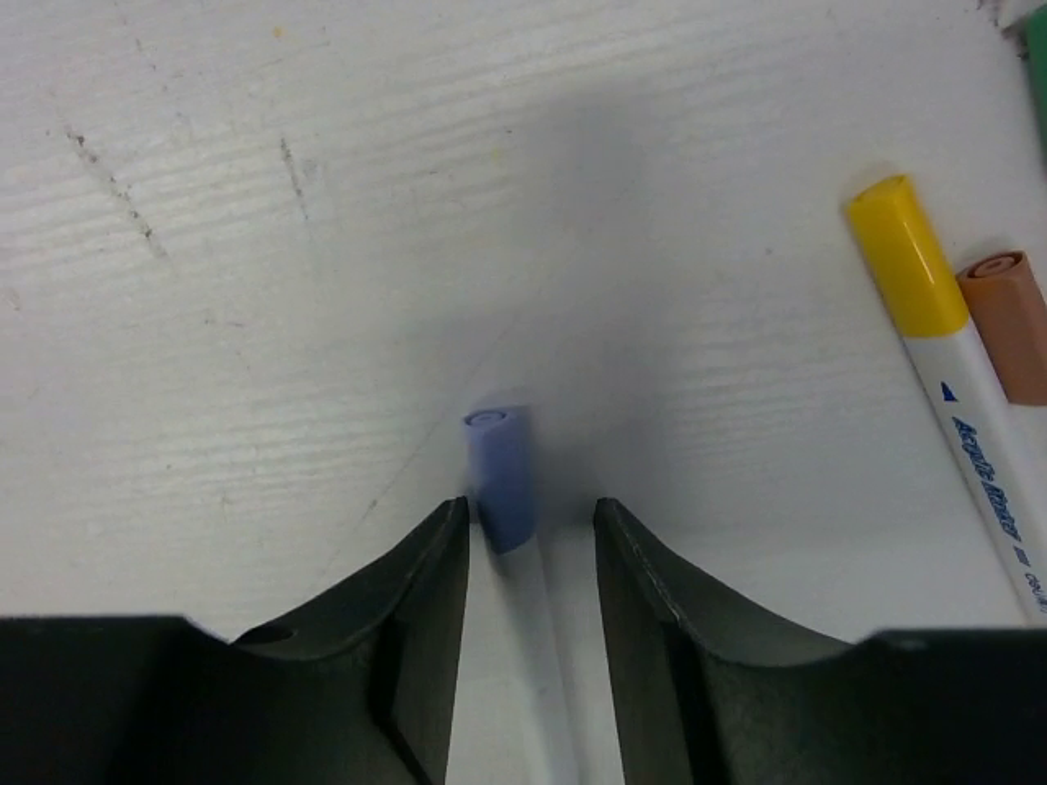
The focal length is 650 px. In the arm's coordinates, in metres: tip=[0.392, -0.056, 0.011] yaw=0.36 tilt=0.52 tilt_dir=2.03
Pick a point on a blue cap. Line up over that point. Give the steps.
Blue cap: pixel (496, 432)
Going straight down, the gripper lands at: (530, 480)
Offset right in the image ≈ -0.007 m
Offset up in the image ≈ 0.012 m
Image right, in the arm's axes = (cos(yaw), sin(yaw)) = (cos(0.36), sin(0.36)) = (0.936, 0.352)
Image up, in the arm's axes = (-sin(yaw), cos(yaw)) = (-0.352, 0.936)
Move = offset right × image right + offset up × image up = -0.007 × (0.936, 0.352) + 0.012 × (-0.352, 0.936) = (-0.011, 0.009) m
Target = tip + move = (0.392, -0.056) + (-0.011, 0.009) = (0.381, -0.047) m
Length of the move = √((-0.011)² + 0.009²) = 0.014 m
Lined up before the move (within 0.02 m)? 0.014 < 0.02, so yes
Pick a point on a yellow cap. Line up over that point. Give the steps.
Yellow cap: pixel (913, 277)
Going straight down, the gripper lands at: (530, 480)
Offset right in the image ≈ 0.074 m
Offset up in the image ≈ 0.049 m
Image right, in the arm's axes = (cos(yaw), sin(yaw)) = (cos(0.36), sin(0.36)) = (0.936, 0.352)
Image up, in the arm's axes = (-sin(yaw), cos(yaw)) = (-0.352, 0.936)
Move = offset right × image right + offset up × image up = 0.074 × (0.936, 0.352) + 0.049 × (-0.352, 0.936) = (0.052, 0.072) m
Target = tip + move = (0.392, -0.056) + (0.052, 0.072) = (0.444, 0.016) m
Length of the move = √(0.052² + 0.072²) = 0.089 m
Lined up before the move (within 0.02 m)? 0.089 ≥ 0.02, so no
